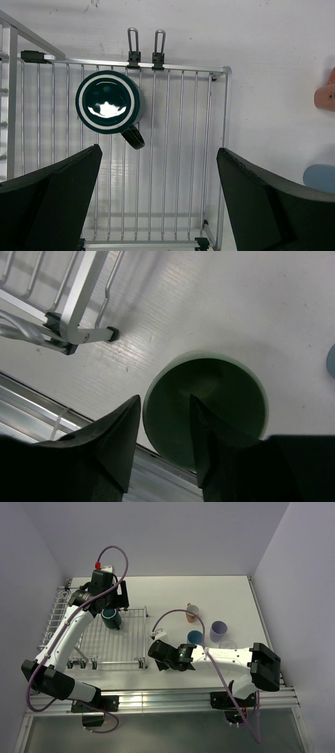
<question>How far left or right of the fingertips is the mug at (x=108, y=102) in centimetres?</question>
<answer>6.8cm to the left</answer>
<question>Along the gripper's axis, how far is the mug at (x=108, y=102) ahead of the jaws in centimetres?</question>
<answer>10.5cm</answer>
